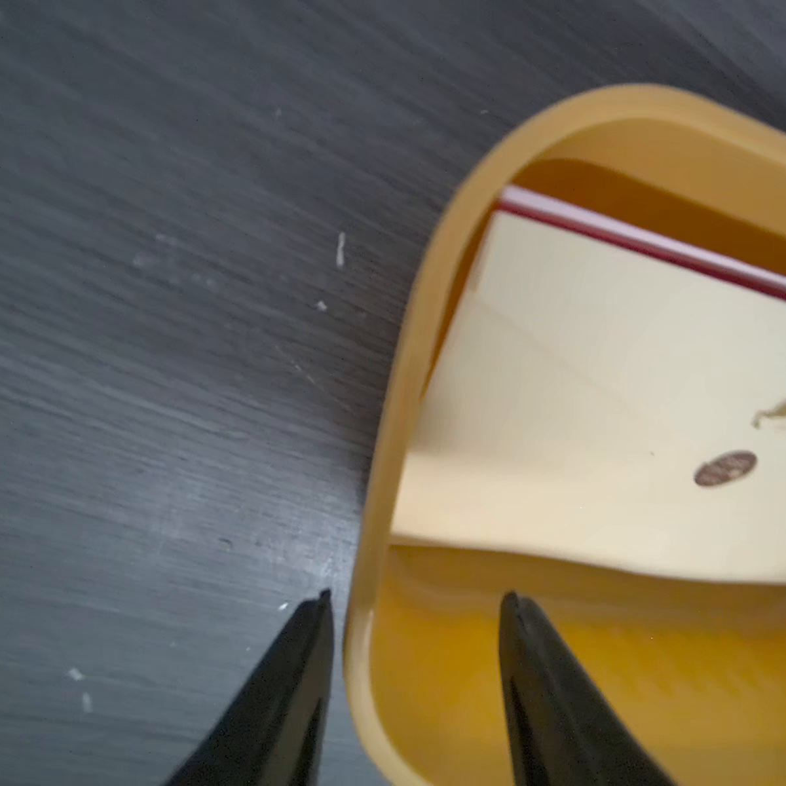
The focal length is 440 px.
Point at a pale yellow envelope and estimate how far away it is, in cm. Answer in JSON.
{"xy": [619, 422], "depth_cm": 13.1}
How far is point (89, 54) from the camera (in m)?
0.117
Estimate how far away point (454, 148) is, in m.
0.141
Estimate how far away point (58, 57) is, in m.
0.116
